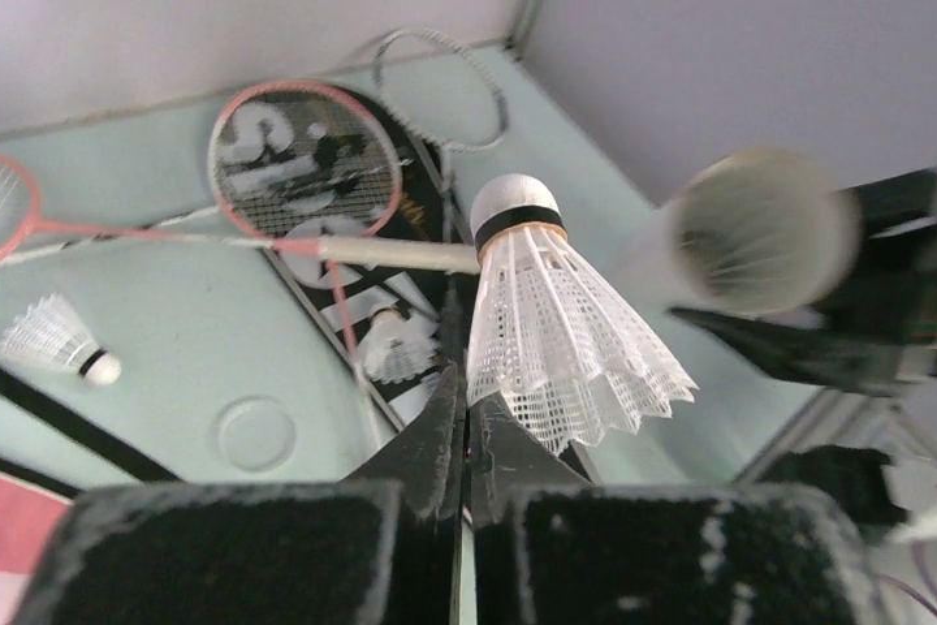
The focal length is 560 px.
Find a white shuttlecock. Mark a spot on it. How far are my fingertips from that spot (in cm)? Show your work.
Where the fingertips would meet: at (468, 380), depth: about 14.9 cm
White shuttlecock: at (568, 352), depth: about 12.8 cm
Forward = object depth - fingertip depth = 12.8 - 14.9 = -2.1 cm
Right of the fingertips: about 2.3 cm
Down from the fingertips: about -0.9 cm
Total distance = sqrt(forward^2 + right^2 + down^2) = sqrt((-2.1)^2 + 2.3^2 + (-0.9)^2) = 3.2 cm
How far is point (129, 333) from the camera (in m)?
0.497
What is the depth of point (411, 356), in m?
0.554
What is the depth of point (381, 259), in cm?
55.8
